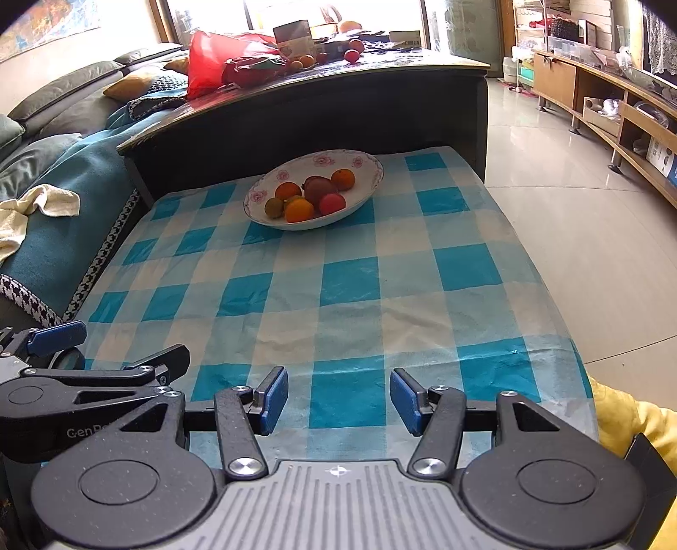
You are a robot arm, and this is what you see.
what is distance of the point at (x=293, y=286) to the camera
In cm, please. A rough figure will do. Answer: 31cm
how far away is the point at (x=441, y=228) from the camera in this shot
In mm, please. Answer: 315mm
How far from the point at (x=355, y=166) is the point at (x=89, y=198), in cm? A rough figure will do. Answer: 43cm
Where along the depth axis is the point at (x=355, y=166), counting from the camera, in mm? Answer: 406mm
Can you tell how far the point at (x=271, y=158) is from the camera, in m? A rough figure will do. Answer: 0.47m
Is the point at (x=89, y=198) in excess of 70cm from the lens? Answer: No
